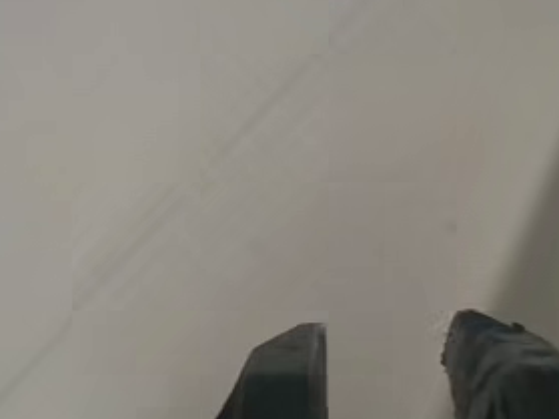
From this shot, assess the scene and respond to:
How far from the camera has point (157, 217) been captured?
0.24 meters

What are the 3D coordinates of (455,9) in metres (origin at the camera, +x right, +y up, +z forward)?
(0.060, 0.068, 0.273)

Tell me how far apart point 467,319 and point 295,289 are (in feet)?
0.41

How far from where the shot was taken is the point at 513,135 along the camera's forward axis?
23.9 centimetres

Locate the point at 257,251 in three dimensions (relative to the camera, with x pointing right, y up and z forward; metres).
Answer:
(-0.006, -0.012, 0.228)

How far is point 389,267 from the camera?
21.9 centimetres

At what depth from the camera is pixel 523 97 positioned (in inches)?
9.74

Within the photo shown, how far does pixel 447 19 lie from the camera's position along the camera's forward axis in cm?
27.1

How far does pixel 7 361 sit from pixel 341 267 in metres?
0.10

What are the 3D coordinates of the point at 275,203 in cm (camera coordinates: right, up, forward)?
(-0.1, 0.1, 23.6)

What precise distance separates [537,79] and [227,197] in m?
0.10

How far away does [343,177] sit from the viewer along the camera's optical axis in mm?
239

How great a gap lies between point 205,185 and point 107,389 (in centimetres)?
6.9

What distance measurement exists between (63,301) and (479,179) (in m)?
0.12

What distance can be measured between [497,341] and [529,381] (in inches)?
0.42

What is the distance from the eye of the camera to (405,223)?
22.7 cm

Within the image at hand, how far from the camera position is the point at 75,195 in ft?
0.81

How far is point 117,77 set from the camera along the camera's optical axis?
27.0cm
